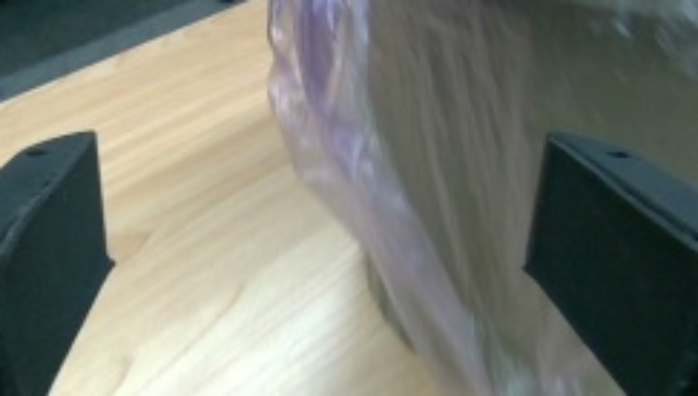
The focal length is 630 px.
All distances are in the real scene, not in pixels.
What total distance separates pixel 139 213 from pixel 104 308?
0.07 m

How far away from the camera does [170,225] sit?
334 mm

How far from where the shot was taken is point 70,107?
412 millimetres

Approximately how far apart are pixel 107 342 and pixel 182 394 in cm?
4.6

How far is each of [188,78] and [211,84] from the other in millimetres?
19

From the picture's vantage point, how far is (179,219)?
338mm

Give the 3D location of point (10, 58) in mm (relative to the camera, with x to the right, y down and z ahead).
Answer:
(-944, -388, 1617)

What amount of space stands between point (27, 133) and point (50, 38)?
1513 millimetres

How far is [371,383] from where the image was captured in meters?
0.27

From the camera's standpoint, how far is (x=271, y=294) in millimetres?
304

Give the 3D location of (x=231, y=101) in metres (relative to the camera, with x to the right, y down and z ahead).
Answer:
(-0.081, -0.066, 0.418)

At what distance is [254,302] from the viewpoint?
300mm

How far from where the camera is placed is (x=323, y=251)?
0.33m

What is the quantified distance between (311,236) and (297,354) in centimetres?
7.0

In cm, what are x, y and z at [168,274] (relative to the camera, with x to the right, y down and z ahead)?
(-9.2, 3.9, 31.0)

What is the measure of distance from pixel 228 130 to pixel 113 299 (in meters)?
0.14

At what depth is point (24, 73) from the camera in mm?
1565

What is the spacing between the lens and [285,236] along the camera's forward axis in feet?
1.08
